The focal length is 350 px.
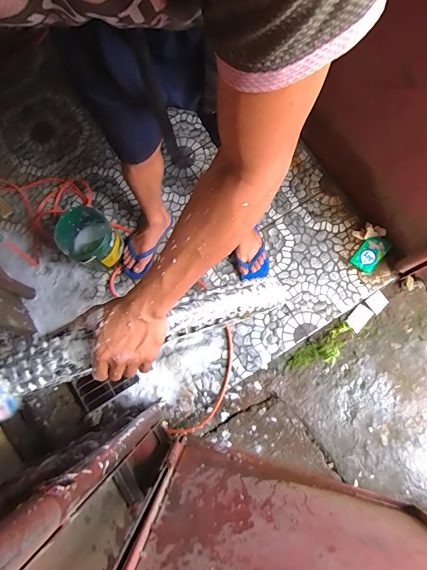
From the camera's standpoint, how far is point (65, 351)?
491 mm

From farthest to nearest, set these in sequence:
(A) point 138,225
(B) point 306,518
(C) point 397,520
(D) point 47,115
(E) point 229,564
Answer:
(D) point 47,115 > (A) point 138,225 > (C) point 397,520 > (B) point 306,518 > (E) point 229,564

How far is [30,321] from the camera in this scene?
1.182 meters

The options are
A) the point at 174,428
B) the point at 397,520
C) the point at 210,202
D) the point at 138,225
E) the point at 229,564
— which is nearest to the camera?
the point at 210,202

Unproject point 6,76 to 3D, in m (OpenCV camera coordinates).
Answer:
(-0.827, -0.832, 1.389)

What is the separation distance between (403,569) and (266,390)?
0.581m

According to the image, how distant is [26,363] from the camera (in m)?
0.507

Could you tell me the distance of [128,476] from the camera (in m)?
0.707

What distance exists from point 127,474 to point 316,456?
664 mm

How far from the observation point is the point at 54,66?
1412mm

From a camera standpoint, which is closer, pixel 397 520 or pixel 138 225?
pixel 397 520

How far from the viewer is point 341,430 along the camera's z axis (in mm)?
1125

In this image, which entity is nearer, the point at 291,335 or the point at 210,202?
the point at 210,202

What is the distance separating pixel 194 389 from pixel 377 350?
0.624m

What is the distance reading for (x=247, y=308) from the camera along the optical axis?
59.1 cm

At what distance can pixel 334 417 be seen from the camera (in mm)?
1134

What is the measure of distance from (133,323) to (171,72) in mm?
419

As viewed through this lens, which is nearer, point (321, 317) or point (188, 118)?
point (321, 317)

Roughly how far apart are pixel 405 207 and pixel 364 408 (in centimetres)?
64.8

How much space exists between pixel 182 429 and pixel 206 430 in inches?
3.13

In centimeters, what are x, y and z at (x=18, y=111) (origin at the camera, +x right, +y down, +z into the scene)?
(-76.4, -68.0, 136.2)

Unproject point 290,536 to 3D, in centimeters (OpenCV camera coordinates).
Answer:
(13.9, 45.3, 62.6)

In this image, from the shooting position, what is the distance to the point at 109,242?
1.088 m
